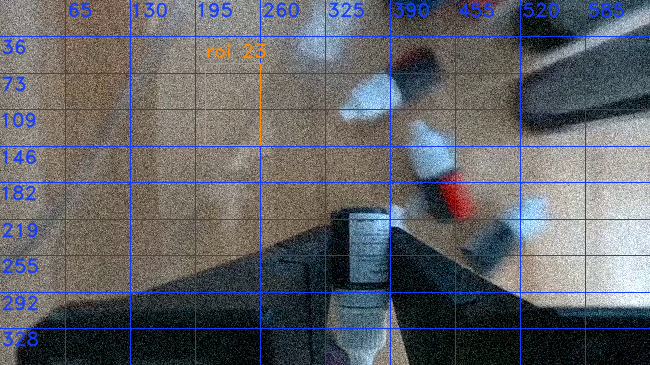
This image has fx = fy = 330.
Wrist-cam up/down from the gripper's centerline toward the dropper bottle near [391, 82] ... Up.
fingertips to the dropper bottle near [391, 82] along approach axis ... 0.062 m.
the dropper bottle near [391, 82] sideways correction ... Right by 0.017 m.
